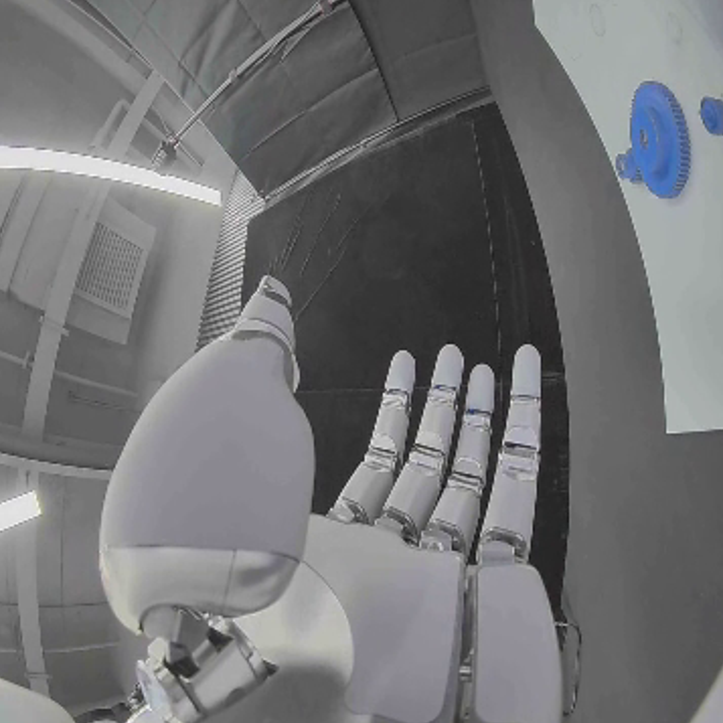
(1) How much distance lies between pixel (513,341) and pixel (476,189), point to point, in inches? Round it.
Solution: They're about 16 inches apart.
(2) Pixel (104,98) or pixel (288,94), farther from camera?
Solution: That would be pixel (104,98).
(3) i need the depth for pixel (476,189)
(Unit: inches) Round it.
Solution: Roughly 31 inches from the viewpoint.
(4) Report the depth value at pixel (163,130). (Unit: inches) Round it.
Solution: Looks like 68 inches.
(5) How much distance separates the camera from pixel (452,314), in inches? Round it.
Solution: Close to 32 inches.
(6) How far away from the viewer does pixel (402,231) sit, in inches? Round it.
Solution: It's 36 inches away.
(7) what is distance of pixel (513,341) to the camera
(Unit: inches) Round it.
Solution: 29 inches from the camera.
